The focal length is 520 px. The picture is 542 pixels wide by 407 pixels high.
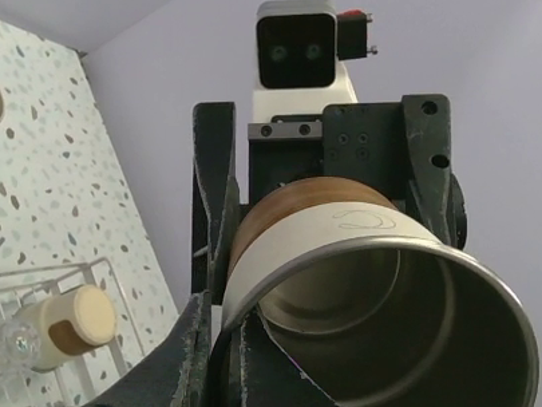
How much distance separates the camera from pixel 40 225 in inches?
27.91

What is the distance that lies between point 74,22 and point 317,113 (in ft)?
2.647

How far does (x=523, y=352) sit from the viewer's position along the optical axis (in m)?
0.128

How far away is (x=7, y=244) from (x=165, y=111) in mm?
448

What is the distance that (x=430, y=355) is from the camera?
0.164m

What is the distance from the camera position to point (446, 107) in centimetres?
24.8

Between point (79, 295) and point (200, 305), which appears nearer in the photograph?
point (200, 305)

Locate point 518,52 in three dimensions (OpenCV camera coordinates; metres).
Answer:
(0.381, -0.232, 0.811)

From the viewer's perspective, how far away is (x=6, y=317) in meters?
0.589

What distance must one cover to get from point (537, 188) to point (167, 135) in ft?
2.114

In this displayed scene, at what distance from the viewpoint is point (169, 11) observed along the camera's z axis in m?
1.005

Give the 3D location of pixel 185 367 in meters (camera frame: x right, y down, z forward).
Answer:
(-0.015, 0.029, 0.090)

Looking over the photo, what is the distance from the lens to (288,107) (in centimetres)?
28.6

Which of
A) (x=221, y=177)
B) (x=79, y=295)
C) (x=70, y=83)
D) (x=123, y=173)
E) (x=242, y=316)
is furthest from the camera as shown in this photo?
(x=123, y=173)

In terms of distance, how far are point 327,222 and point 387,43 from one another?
31.98 inches

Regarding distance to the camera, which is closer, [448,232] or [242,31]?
[448,232]

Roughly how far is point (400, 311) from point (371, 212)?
5.8cm

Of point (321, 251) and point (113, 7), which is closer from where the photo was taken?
point (321, 251)

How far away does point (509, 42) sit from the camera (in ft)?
2.676

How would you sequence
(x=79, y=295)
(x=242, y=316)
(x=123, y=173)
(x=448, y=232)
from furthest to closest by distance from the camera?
(x=123, y=173)
(x=79, y=295)
(x=448, y=232)
(x=242, y=316)

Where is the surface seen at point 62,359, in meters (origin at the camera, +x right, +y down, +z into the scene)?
(-0.218, 0.162, 0.533)

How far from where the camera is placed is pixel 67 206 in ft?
2.555

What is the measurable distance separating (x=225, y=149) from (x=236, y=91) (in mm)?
741
